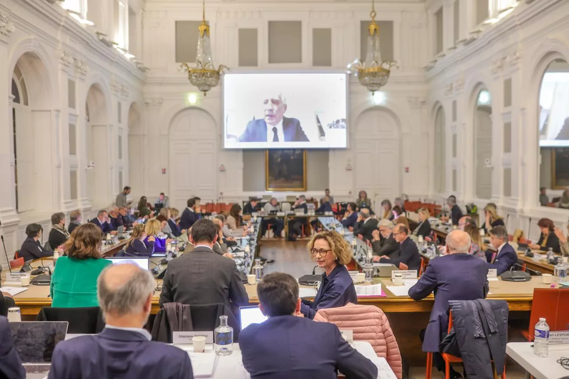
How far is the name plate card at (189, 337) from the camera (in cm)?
351.6
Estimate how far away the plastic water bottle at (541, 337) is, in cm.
332.2
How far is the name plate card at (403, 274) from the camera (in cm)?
573.0
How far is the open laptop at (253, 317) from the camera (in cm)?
354.7
